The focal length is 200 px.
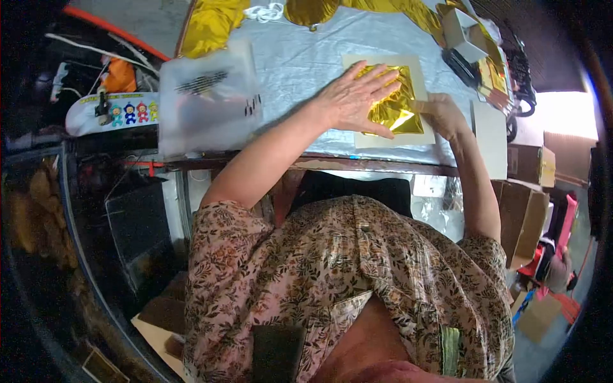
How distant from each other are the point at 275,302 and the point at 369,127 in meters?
0.307

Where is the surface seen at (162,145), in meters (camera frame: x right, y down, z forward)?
(-0.295, -0.096, 0.331)

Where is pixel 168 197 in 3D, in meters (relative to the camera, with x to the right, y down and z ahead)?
(-0.806, 0.038, 0.991)

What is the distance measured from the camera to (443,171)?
0.343 m

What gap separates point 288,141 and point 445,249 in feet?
1.017

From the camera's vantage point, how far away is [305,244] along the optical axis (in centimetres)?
26.0

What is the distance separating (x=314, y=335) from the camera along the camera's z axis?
146 millimetres

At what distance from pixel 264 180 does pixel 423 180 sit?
952mm

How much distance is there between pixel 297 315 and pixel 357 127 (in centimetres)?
29.8

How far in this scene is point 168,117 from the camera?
32.4cm

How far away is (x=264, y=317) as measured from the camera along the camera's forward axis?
170 millimetres

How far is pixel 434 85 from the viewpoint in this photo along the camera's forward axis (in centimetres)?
31.8

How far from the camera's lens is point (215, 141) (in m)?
0.346

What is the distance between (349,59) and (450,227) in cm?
140.9

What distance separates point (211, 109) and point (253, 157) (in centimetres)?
16.1

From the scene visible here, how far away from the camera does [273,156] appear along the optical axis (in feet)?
0.939

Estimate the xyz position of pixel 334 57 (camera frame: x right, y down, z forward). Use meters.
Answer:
(0.063, -0.261, 0.317)

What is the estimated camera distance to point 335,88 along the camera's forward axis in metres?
0.307
